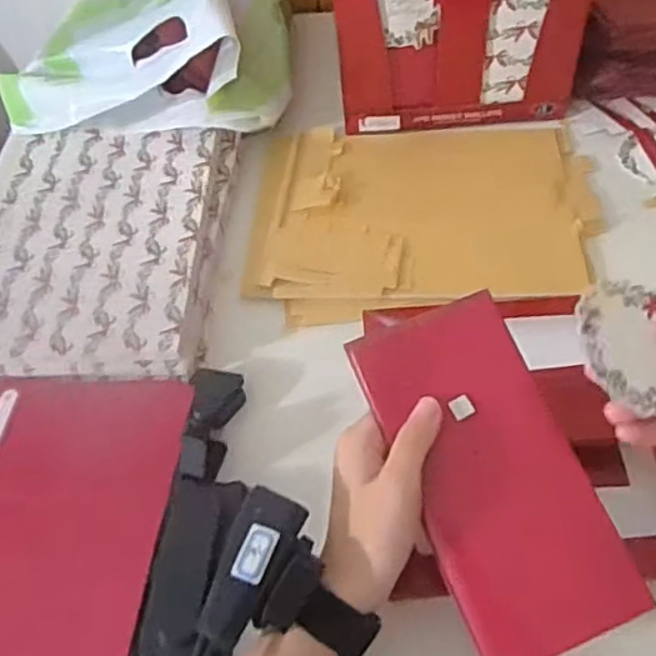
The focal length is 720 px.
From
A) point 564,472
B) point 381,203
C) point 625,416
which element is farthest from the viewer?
point 381,203

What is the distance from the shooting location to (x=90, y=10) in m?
0.687

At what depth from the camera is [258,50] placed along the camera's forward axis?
0.662 metres

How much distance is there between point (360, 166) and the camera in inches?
24.04

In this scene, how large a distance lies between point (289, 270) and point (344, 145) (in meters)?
0.154

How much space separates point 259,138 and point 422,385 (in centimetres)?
36.6

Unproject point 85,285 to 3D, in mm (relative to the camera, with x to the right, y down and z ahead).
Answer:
(-180, -33, 535)

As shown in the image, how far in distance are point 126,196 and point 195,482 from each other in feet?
0.850

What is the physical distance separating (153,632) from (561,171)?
461mm

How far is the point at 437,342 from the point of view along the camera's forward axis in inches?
15.50

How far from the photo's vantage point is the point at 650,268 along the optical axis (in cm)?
52.9

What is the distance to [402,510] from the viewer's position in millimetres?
349

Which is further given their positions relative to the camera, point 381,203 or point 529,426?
point 381,203

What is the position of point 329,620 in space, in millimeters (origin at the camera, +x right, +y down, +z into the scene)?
(1, 144, 364)

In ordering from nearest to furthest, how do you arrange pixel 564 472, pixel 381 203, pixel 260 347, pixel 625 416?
1. pixel 625 416
2. pixel 564 472
3. pixel 260 347
4. pixel 381 203

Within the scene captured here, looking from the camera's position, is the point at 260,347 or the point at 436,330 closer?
the point at 436,330

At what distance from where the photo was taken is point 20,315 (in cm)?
52.2

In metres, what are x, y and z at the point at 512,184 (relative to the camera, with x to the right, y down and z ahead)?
(0.154, -0.121, 0.585)

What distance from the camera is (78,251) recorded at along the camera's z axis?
55.5 centimetres

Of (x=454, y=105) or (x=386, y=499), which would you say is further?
(x=454, y=105)

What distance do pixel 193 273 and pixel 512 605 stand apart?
314 millimetres

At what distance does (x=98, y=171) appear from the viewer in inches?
23.85

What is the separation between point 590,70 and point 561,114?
49mm
